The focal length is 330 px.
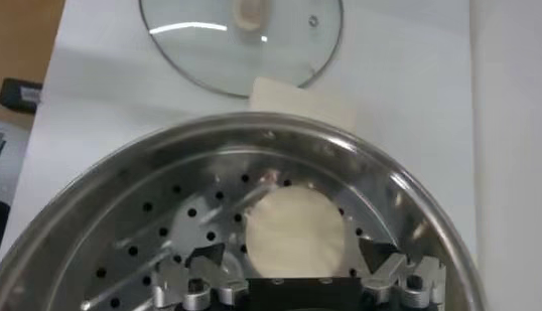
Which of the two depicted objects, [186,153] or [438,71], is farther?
[438,71]

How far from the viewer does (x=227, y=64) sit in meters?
0.448

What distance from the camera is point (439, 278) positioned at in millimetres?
154

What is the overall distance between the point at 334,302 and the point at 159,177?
160 millimetres

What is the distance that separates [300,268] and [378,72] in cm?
34.9

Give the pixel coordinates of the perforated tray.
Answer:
[146, 271]

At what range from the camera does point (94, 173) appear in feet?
0.603

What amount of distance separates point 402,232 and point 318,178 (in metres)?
0.077

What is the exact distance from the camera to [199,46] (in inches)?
17.66

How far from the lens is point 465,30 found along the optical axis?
0.529 metres

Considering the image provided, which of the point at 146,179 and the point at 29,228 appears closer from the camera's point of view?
the point at 29,228

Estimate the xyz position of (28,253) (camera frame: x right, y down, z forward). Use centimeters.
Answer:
(-12.6, 5.1, 17.2)

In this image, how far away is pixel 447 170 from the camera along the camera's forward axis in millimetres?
465

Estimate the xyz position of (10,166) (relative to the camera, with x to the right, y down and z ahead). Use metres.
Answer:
(-0.639, 0.028, 0.822)

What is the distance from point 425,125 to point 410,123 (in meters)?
0.024

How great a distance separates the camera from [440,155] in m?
0.469

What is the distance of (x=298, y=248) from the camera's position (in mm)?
234

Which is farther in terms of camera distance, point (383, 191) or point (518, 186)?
point (518, 186)
